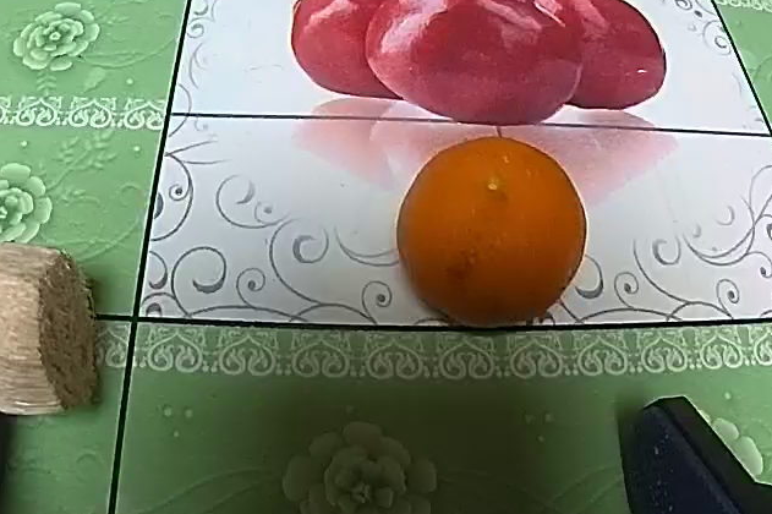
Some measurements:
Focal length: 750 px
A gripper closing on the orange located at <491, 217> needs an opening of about twenty-nine millimetres.
